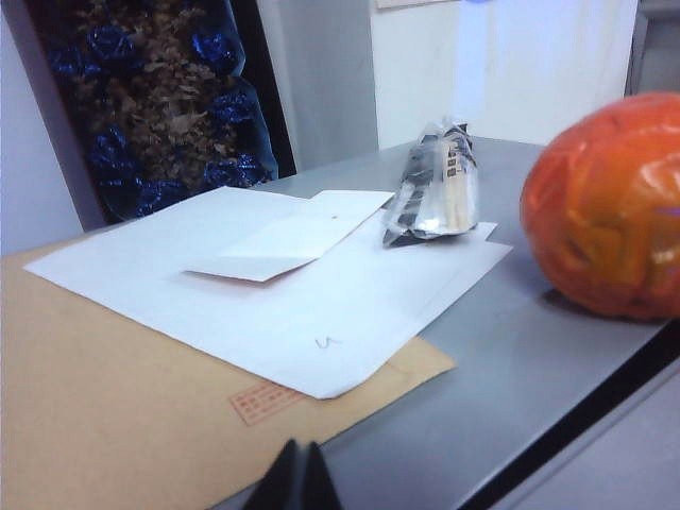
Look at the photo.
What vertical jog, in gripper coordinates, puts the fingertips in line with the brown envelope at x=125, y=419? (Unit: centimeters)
down by 3.7
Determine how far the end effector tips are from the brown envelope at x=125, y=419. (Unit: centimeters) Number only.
8.1
